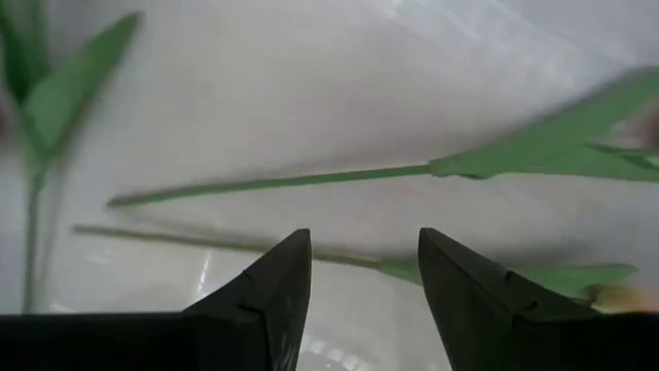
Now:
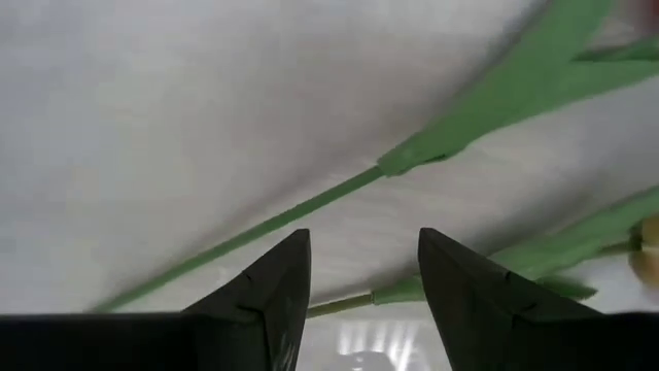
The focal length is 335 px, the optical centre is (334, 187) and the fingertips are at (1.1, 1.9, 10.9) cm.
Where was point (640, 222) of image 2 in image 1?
[602, 289]
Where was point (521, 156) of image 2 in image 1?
[529, 203]
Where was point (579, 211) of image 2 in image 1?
[558, 263]
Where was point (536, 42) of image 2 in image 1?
[570, 124]
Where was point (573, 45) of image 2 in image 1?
[591, 133]
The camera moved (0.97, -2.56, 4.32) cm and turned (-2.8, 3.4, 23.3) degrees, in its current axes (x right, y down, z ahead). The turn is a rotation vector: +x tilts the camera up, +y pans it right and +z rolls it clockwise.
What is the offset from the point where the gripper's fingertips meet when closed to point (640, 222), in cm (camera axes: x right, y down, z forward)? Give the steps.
Same point in image 1: (602, 289)
Lens distortion: small
Without the rotation = (602, 289) rotated by (2.8, -3.4, -23.3) degrees = (584, 164)
Parallax in y = 164 - 222 = -58 px
Pixels from centre = 164 - 187 = -23 px
Depth = (focal length * move down - pixels from centre * move ahead) / parallax = (335 * (-2.56) - (-23) * 4.32) / (-58) = (-857.6 - (-99.36)) / (-58) = -758.24 / (-58) = 13.1 cm
Right of the camera ~ 12.2 cm
Down from the camera ~ 1.4 cm
Offset = (right, down, depth) - fingertips = (12.2, 1.4, 13.1) - (1.1, 1.9, 10.9) = (11.1, -0.5, 2.2) cm
Would closing now pinch that exact spot? no
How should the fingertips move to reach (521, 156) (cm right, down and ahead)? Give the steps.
Same point in image 1: (529, 203)
Lens distortion: small
Without the rotation = (529, 203) rotated by (2.8, -3.4, -23.3) degrees = (492, 114)
Parallax in y = 114 - 156 = -42 px
Pixels from centre = 114 - 187 = -73 px
Depth = (focal length * move down - pixels from centre * move ahead) / parallax = (335 * (-2.56) - (-73) * 4.32) / (-42) = (-857.6 - (-315.36)) / (-42) = -542.24 / (-42) = 12.9 cm
Right of the camera = (x - centre x) * depth / focal length = (521 - 334) * 12.9 / 335 = 7.2 cm
Down from the camera = (y - centre y) * depth / focal length = (156 - 187) * 12.9 / 335 = -1.2 cm
Offset = (right, down, depth) - fingertips = (7.2, -1.2, 12.9) - (1.1, 1.9, 10.9) = (6.1, -3.1, 2.0) cm
Would closing now pinch that exact spot? no
